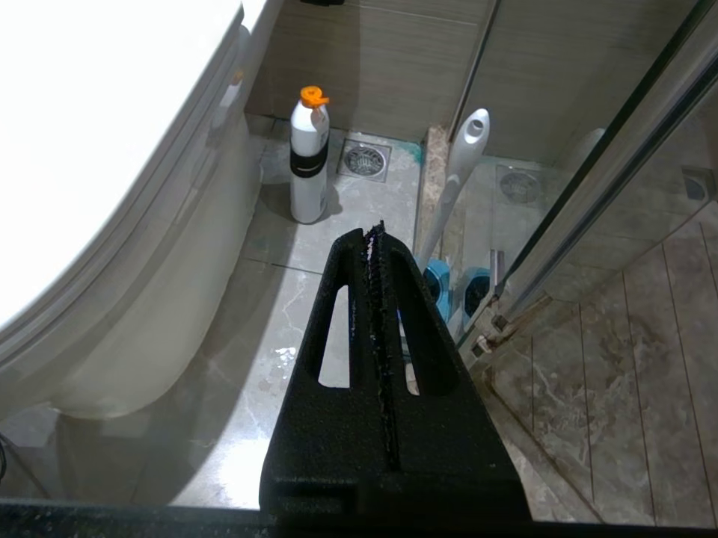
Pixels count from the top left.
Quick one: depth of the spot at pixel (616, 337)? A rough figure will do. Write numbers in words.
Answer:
thirty-three inches
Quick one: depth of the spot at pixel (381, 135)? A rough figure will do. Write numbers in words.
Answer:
forty-one inches
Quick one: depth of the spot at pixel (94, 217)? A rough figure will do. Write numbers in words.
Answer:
thirteen inches
